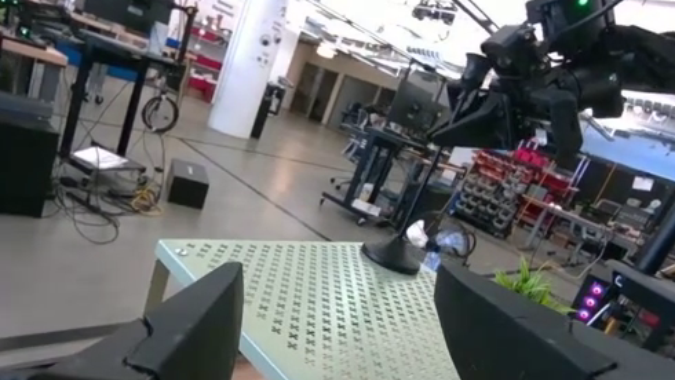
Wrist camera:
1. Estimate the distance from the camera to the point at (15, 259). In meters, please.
1.83
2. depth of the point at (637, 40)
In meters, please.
0.45
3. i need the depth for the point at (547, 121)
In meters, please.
0.43
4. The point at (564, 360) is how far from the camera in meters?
0.07
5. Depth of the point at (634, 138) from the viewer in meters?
4.16
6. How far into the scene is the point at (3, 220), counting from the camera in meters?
2.10
